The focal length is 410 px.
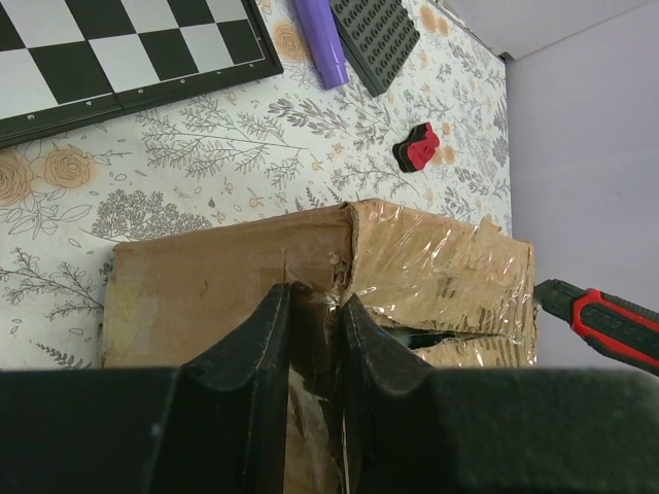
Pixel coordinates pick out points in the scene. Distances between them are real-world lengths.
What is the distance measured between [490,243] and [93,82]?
0.268m

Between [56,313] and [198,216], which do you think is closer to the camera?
[56,313]

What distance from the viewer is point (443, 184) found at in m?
0.581

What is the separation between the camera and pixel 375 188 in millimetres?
481

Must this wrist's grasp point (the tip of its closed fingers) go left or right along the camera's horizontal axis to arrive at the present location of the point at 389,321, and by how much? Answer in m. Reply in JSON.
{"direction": "right", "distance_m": 0.028}

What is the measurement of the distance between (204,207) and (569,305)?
269 mm

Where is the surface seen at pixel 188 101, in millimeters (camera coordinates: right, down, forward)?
(-110, -124, 332)

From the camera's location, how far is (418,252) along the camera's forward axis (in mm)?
160

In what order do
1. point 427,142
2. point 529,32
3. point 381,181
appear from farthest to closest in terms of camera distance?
point 529,32 > point 427,142 > point 381,181

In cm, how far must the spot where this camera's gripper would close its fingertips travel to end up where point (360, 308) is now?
3.1

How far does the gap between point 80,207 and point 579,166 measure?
74.9 centimetres

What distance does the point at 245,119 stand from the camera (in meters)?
0.367

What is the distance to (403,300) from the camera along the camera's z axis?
16.2 cm

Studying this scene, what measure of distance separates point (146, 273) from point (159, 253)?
1.6 centimetres

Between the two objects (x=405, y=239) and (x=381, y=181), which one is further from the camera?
(x=381, y=181)

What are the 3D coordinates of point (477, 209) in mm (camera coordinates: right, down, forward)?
(248, -66, 642)

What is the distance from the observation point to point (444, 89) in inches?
23.78

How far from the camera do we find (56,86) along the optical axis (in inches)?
9.90

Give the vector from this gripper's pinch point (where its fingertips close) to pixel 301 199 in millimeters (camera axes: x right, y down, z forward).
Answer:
(-19, -69, 255)

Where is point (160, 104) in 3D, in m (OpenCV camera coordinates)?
(-0.120, -0.109, 0.299)

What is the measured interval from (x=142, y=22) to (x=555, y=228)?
700 millimetres

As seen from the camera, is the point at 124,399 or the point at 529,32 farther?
the point at 529,32

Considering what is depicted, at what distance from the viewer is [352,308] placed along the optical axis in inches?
4.71

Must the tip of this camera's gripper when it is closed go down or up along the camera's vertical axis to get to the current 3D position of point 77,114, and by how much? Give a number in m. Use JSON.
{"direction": "up", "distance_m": 0.106}

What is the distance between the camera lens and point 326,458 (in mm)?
121

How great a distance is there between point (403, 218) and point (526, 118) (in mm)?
757

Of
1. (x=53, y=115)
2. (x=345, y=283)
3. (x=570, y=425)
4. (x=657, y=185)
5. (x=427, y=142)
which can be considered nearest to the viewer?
(x=570, y=425)
